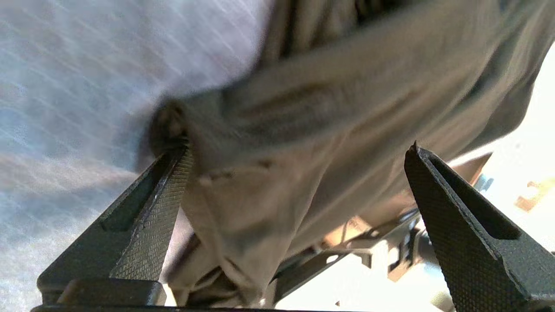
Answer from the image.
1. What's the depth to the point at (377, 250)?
52.6 centimeters
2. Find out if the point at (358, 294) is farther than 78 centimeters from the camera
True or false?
false
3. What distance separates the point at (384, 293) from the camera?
45.6 centimeters
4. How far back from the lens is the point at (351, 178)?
20.5 centimeters
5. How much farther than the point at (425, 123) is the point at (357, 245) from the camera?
31.7 centimeters
